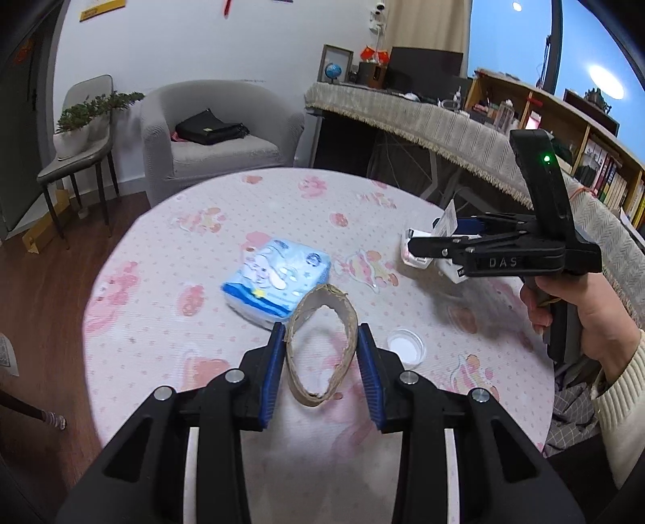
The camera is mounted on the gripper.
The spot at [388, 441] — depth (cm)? about 11.3 centimeters
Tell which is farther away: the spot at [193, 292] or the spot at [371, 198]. the spot at [371, 198]
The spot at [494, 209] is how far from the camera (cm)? about 88.8 centimeters
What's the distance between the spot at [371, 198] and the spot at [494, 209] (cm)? about 89.6 centimeters
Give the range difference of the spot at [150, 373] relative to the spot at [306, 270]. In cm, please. about -7.4 centimeters
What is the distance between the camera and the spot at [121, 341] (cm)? about 12.2 centimeters
